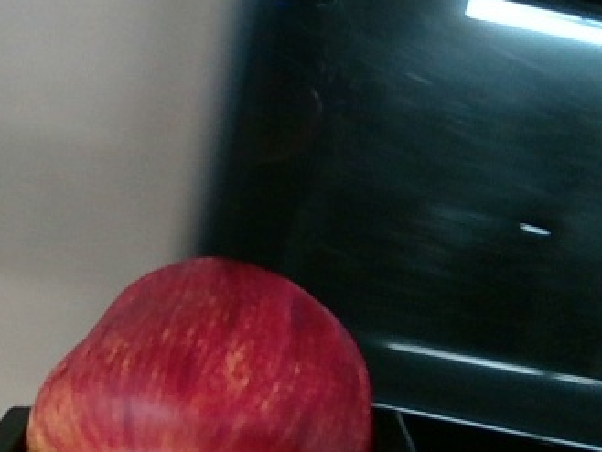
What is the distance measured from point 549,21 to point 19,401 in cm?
33.4

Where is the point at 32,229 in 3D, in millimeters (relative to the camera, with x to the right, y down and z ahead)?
(-138, 2, 354)

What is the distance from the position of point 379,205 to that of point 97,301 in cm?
15.4

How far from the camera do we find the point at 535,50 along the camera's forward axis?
32.8 centimetres

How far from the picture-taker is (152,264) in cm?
36.1

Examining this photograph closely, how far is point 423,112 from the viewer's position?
336 mm

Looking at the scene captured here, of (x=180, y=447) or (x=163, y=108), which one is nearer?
(x=180, y=447)

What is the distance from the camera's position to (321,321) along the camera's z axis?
148 mm

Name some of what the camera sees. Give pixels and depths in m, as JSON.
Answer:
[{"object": "shallow glossy black tray", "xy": [533, 204], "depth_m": 0.351}, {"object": "apple", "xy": [200, 451], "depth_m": 0.122}]

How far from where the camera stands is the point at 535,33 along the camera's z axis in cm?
32.6

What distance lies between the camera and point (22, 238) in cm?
35.5

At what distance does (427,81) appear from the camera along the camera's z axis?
331 millimetres

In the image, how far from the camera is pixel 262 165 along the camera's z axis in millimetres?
344

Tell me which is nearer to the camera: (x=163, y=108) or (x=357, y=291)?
(x=163, y=108)

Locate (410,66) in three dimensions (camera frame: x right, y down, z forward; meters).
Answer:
(0.050, -0.074, 0.329)

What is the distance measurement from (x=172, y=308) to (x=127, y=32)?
0.22 metres

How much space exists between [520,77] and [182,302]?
0.24 metres

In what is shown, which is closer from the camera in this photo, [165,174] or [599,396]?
[165,174]
